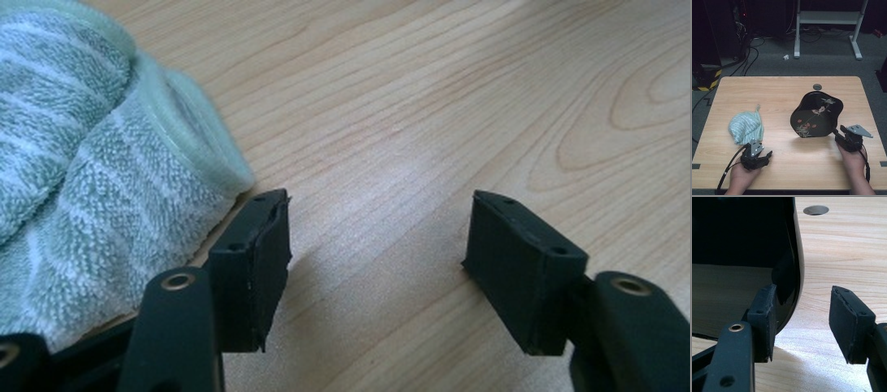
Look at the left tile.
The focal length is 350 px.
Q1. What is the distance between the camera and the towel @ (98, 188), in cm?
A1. 10.0 centimetres.

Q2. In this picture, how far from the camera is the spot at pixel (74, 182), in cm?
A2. 10.2 centimetres, roughly.

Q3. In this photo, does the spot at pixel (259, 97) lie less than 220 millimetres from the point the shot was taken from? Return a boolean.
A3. true

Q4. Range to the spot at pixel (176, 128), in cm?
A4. Its depth is about 10.4 centimetres.

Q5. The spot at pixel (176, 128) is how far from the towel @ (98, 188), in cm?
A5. I'd say 2.7 centimetres.

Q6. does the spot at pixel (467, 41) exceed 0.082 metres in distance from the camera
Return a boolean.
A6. true

